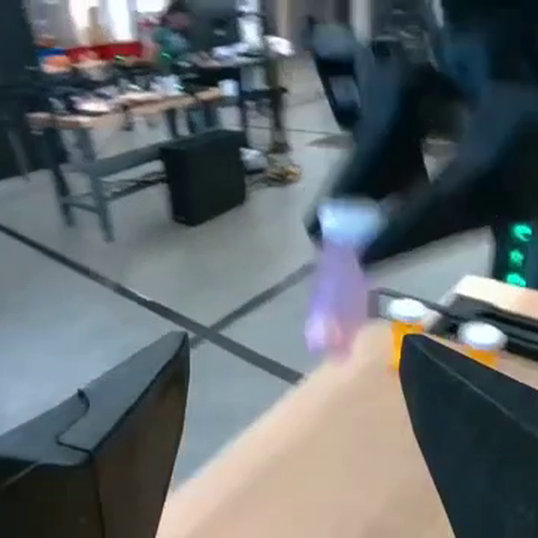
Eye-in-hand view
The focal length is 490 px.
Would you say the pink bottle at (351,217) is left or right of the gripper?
right
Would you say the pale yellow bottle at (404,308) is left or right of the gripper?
right
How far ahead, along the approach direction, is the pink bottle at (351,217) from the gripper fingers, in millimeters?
72
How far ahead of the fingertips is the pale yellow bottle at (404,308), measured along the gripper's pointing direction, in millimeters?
275
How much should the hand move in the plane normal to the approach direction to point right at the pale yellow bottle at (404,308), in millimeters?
right: 110 / down: 111
